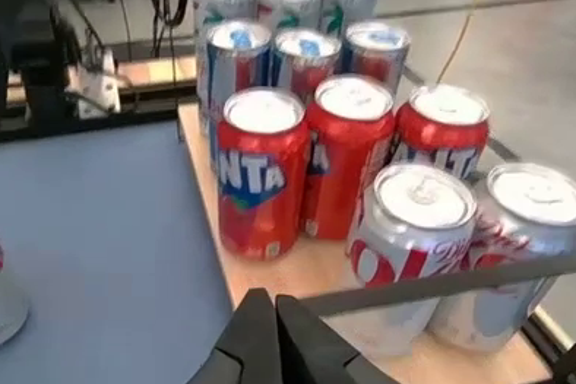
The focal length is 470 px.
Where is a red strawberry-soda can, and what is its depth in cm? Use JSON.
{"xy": [440, 139], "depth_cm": 32.0}
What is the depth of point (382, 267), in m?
0.265
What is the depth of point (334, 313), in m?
0.187
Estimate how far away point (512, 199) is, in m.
0.260
